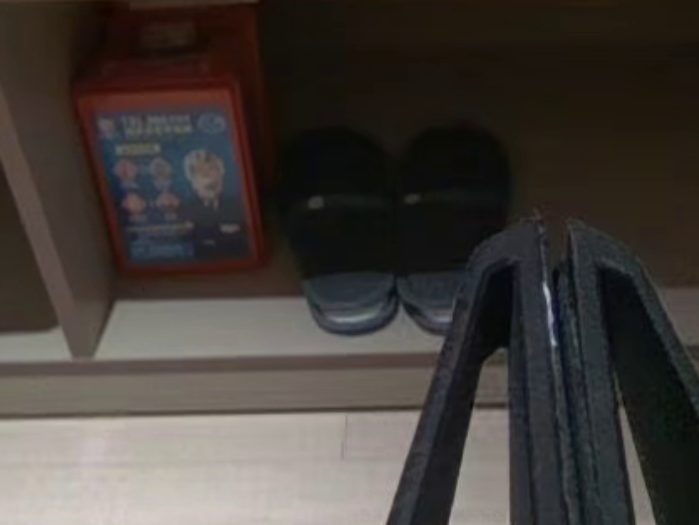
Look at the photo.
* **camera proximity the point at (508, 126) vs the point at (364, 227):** The point at (364, 227)
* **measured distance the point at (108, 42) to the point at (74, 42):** 56mm
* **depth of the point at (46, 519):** 928mm
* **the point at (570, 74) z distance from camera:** 1233mm
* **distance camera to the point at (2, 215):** 1116mm
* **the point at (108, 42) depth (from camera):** 978mm
